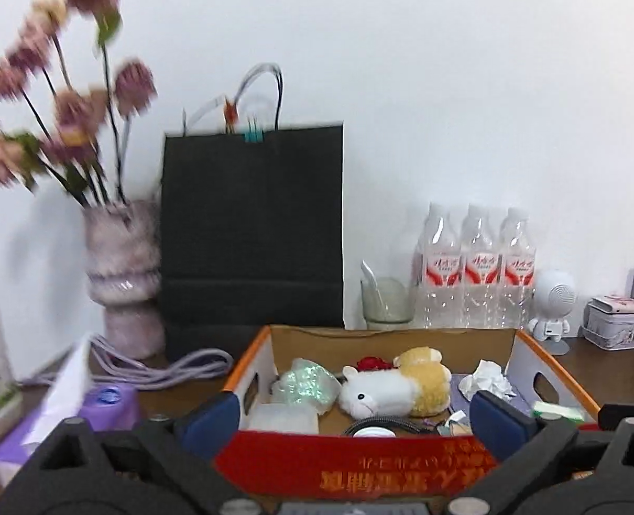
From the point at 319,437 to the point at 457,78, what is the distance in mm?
544

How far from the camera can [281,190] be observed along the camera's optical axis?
1.593ft

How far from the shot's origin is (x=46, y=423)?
223mm

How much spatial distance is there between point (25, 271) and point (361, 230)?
26.91 inches

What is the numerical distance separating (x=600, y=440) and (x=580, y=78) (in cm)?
69.1

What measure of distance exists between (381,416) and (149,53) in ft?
2.156

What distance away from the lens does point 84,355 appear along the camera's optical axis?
0.287 m

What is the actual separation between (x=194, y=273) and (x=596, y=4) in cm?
84.5

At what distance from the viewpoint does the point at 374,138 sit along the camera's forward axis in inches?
22.38

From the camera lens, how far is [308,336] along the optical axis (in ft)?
1.549

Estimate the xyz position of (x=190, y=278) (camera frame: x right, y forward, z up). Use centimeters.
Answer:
(-16.9, 50.5, -2.6)

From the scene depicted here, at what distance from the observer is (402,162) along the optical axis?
571mm

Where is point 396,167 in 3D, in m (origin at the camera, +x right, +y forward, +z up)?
(0.117, 0.573, 0.137)

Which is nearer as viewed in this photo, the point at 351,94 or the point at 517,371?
the point at 517,371

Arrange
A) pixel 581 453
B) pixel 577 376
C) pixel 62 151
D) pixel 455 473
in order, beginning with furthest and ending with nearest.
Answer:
pixel 577 376 > pixel 62 151 > pixel 455 473 > pixel 581 453

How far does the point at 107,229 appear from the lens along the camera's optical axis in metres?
0.495

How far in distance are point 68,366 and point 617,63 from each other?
910 mm

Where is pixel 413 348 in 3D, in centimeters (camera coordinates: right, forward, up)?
(11.8, 46.2, -11.1)

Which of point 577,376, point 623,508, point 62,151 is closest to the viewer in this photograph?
point 623,508

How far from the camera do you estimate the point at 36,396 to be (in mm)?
407

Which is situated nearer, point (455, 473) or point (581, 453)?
point (581, 453)

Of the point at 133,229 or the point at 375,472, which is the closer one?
the point at 375,472

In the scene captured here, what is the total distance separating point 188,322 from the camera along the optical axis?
20.13 inches
